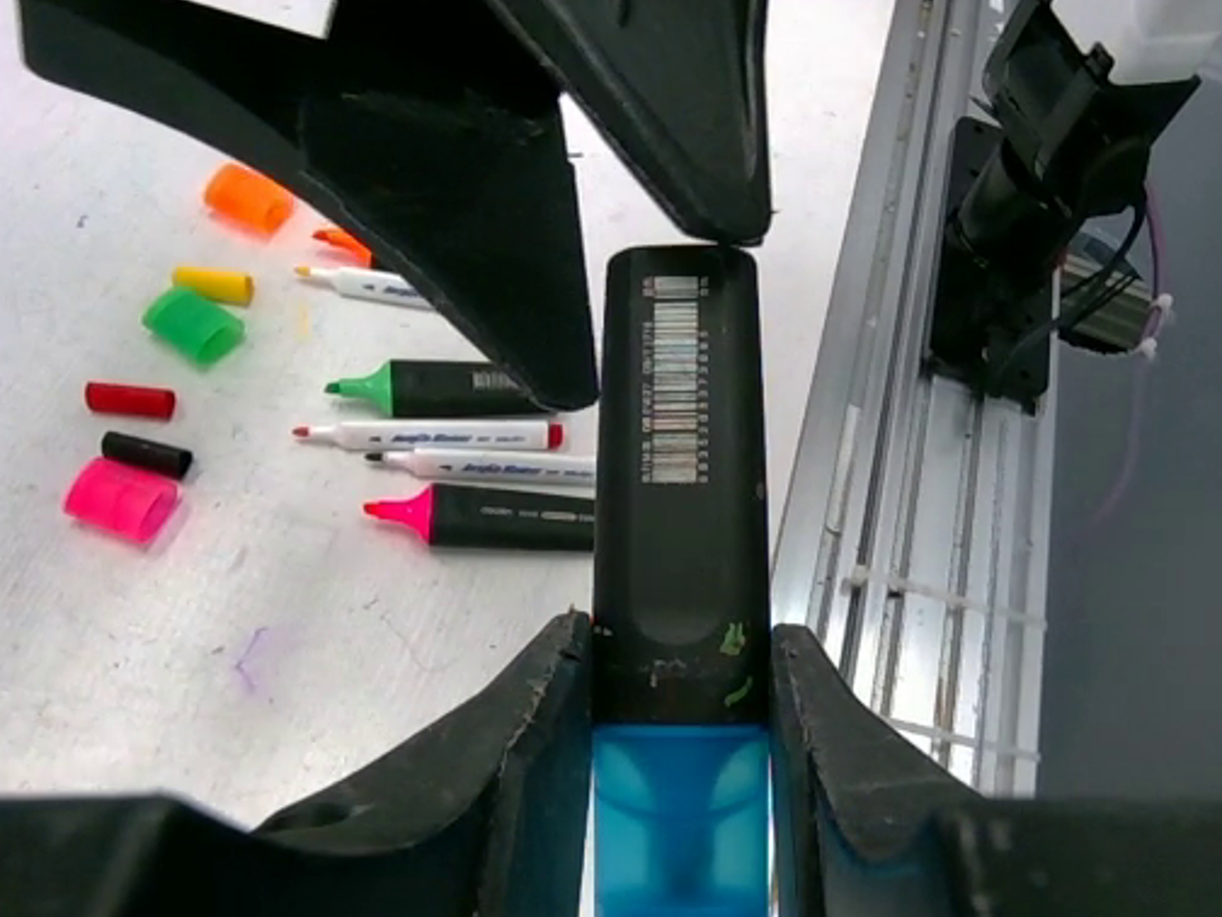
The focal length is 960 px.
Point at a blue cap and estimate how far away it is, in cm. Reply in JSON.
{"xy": [682, 881], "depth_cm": 4.4}
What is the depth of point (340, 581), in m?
0.38
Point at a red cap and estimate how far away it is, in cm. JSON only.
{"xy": [105, 396], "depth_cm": 38.1}
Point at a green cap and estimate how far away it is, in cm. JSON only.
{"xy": [187, 321], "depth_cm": 40.0}
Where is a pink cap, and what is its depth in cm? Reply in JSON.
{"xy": [122, 498], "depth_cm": 36.2}
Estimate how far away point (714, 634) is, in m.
0.14
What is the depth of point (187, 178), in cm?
44.4
